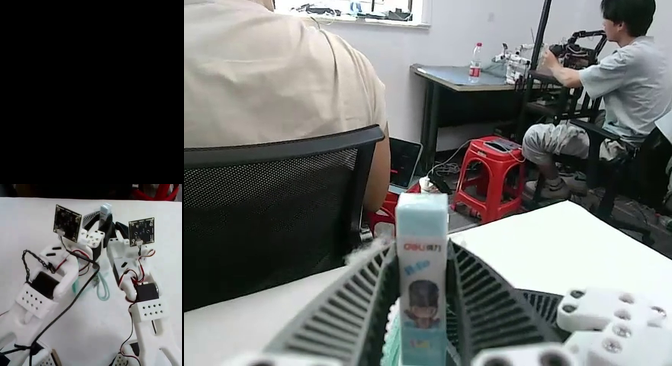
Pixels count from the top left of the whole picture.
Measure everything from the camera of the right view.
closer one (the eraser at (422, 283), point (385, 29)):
the eraser at (422, 283)
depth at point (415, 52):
92.2 in
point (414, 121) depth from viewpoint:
100.2 in
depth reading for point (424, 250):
4.5 in
